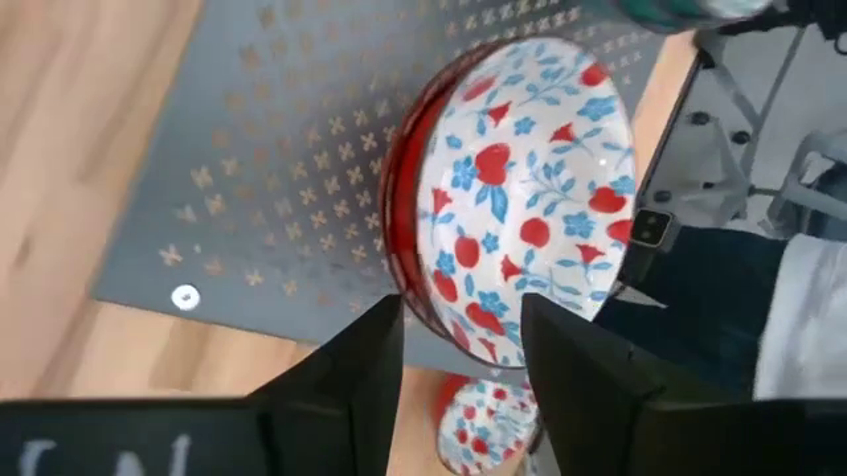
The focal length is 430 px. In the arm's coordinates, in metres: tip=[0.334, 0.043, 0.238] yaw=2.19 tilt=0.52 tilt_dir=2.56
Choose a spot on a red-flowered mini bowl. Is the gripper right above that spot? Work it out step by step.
Red-flowered mini bowl: pixel (531, 198)
Going straight down, the gripper lands at: (409, 286)
Offset right in the image ~ 0.076 m
Offset up in the image ~ 0.023 m
Image right, in the arm's axes = (cos(yaw), sin(yaw)) = (cos(2.19), sin(2.19)) = (-0.580, 0.814)
Image up, in the arm's axes = (-sin(yaw), cos(yaw)) = (-0.814, -0.580)
Move = offset right * image right + offset up * image up = 0.076 * (-0.580, 0.814) + 0.023 * (-0.814, -0.580) = (-0.063, 0.049) m
Goal = tip + move = (0.334, 0.043) + (-0.063, 0.049) = (0.271, 0.092) m
Length of the move = sqrt((-0.063)**2 + 0.049**2) = 0.080 m
Lined up (within 0.02 m)? 0.080 >= 0.02, so no
